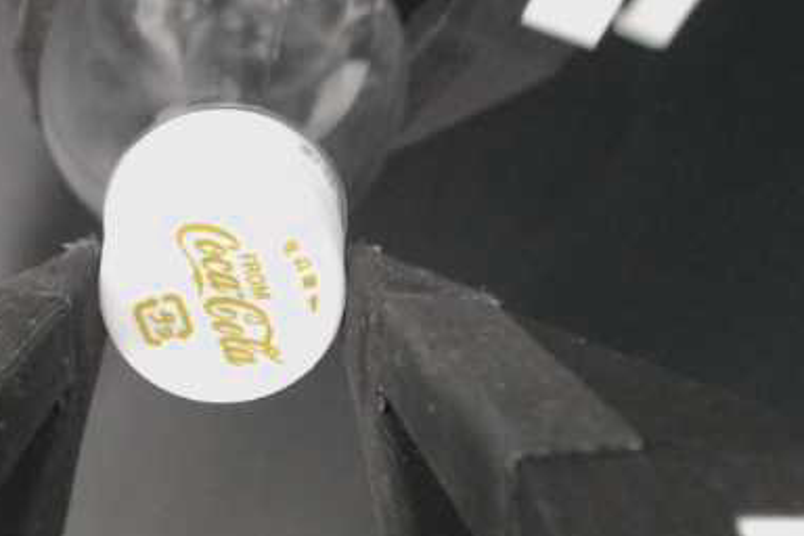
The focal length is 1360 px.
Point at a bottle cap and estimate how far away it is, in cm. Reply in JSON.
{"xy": [220, 254], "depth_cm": 16.2}
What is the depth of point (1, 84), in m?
0.363
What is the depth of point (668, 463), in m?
0.087
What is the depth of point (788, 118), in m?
0.366
